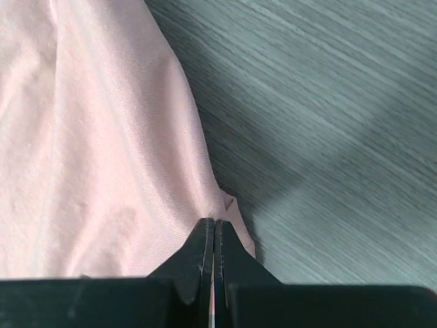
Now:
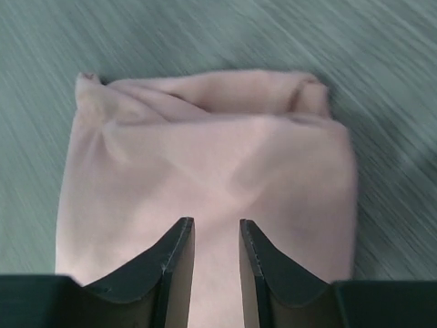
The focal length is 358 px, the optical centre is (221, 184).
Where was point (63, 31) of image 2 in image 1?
out of view
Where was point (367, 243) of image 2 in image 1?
[220, 140]
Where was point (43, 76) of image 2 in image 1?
out of view
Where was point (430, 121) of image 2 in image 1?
[235, 28]
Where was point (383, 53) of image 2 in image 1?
out of view
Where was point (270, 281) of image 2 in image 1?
on the gripper
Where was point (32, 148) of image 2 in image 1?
out of view
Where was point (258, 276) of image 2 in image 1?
on the gripper
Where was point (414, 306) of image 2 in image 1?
on the gripper
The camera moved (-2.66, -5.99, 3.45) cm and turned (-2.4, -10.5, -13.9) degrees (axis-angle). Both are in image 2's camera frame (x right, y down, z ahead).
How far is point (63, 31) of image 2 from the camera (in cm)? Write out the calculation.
Same point in image 1: out of view, so can't triangulate
Estimated depth ≈ 31.3 cm
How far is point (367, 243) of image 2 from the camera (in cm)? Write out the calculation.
Same point in image 1: (220, 140)
Lens distortion: small
Without the rotation = (220, 140) rotated by (2.4, 10.5, 13.9) degrees = (299, 133)
Disparity in y = 133 - 243 = -110 px
Pixels from centre = 133 - 184 = -51 px
Depth = (focal length × move down - pixels from centre × move ahead) / disparity = (358 × (-5.99) - (-51) × 3.45) / (-110) = (-2144.42 - (-175.95)) / (-110) = -1968.47 / (-110) = 17.9 cm
